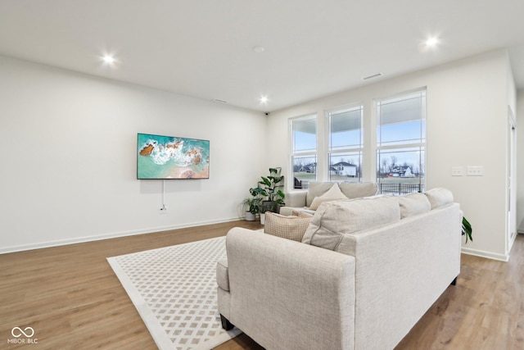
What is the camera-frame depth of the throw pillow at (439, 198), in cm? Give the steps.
Edges: (429, 200), (452, 193)
Real size across the line of sight ≈ 20.7 cm
Apparent size = √((452 - 429)² + (200 - 193)²) = 24 px
Focal length ≈ 250 px
Distance = focal length × real size / apparent size = 250 × 20.7 / 24 = 215.6 cm
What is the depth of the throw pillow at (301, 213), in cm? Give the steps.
Edges: (292, 213), (313, 214)
Real size across the line of sight ≈ 13.9 cm
Apparent size = √((313 - 292)² + (214 - 213)²) = 21 px
Distance = focal length × real size / apparent size = 250 × 13.9 / 21 = 165.5 cm
